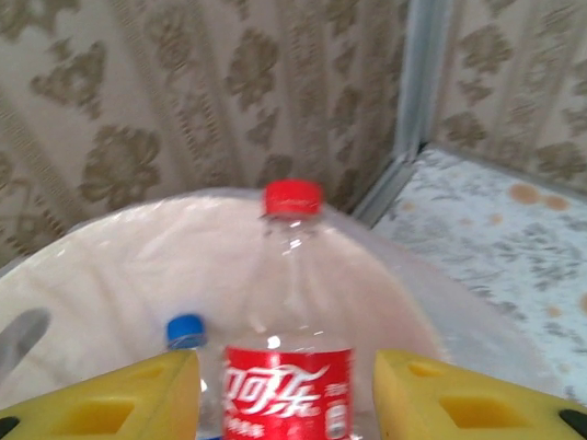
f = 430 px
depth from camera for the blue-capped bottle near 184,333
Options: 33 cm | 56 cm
33 cm
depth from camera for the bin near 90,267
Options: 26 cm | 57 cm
26 cm
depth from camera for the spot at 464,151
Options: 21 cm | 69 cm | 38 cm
69 cm
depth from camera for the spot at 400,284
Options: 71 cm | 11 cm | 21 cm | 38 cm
21 cm
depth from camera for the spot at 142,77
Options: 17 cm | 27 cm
27 cm
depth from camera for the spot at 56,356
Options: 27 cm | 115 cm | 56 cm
27 cm
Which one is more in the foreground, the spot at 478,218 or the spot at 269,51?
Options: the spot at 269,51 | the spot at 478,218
the spot at 269,51
